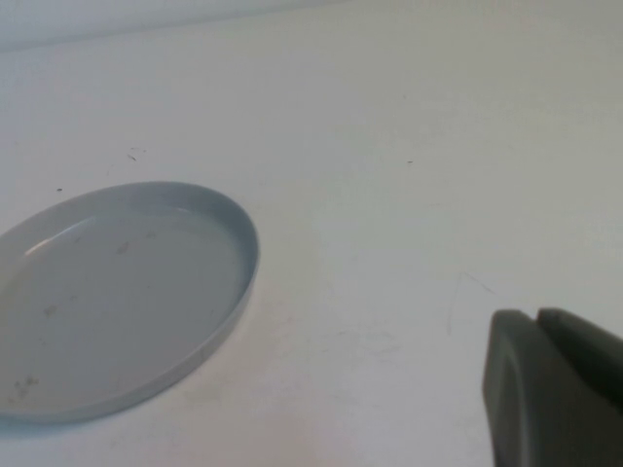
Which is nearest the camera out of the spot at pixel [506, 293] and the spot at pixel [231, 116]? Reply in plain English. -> Comparing the spot at pixel [506, 293] and the spot at pixel [231, 116], the smaller distance from the camera belongs to the spot at pixel [506, 293].
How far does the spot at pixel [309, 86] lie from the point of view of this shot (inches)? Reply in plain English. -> Measured from the camera, the spot at pixel [309, 86] is 22.6 inches away.
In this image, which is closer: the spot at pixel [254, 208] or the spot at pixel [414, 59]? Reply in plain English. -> From the camera's viewpoint, the closer of the spot at pixel [254, 208] and the spot at pixel [414, 59] is the spot at pixel [254, 208].
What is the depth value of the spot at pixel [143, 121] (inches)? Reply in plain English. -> The distance between the lens and the spot at pixel [143, 121] is 21.9 inches.
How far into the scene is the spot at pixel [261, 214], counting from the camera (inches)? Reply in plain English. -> The spot at pixel [261, 214] lies at roughly 16.2 inches from the camera.
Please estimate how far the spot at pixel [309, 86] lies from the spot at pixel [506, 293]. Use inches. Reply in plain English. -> The spot at pixel [309, 86] and the spot at pixel [506, 293] are 12.8 inches apart.
